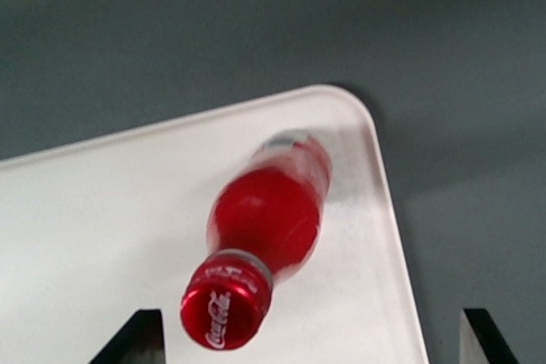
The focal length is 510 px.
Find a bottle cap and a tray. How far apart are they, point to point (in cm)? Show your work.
Bottle cap: pixel (225, 301), depth: about 17.4 cm
Tray: pixel (39, 249), depth: about 34.9 cm
Difference in the image plane: about 17.0 cm
Depth difference = 34.9 - 17.4 = 17.5 cm
Straight-line distance = sqrt(difference in the image plane^2 + depth difference^2) = sqrt(17.0^2 + 17.5^2) = 24.4 cm
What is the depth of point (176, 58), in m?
0.322
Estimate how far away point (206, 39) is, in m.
0.319
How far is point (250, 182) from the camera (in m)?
0.234
